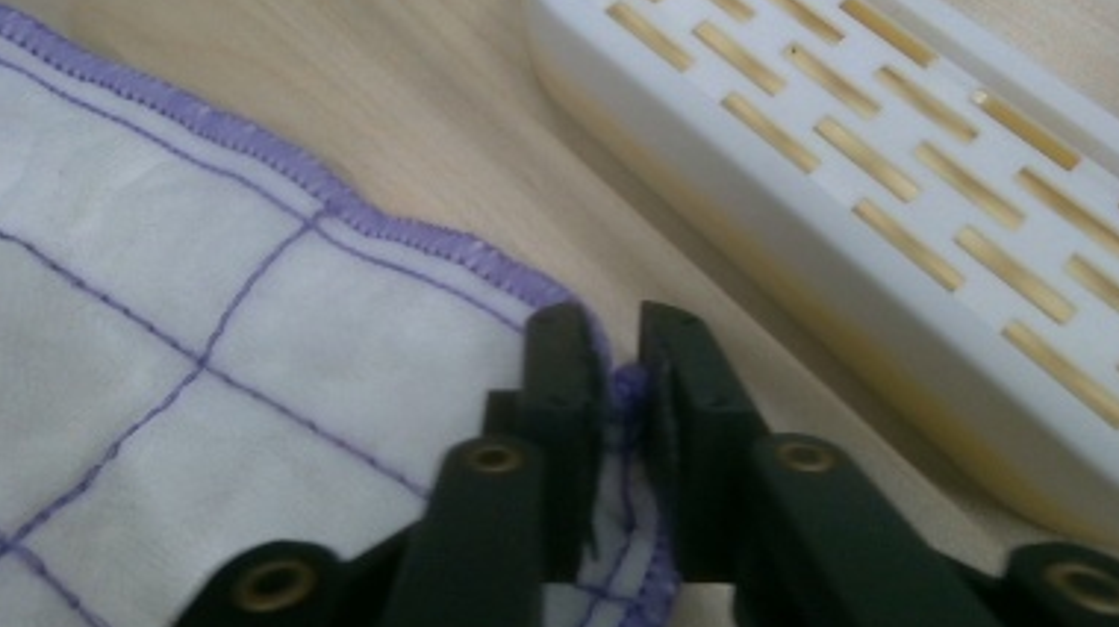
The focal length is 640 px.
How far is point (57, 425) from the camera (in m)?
0.099
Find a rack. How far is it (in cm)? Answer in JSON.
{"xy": [881, 210], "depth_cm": 11.4}
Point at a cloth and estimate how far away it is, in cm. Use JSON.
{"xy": [148, 357], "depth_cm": 10.3}
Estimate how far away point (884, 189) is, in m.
0.116
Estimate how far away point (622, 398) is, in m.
0.095
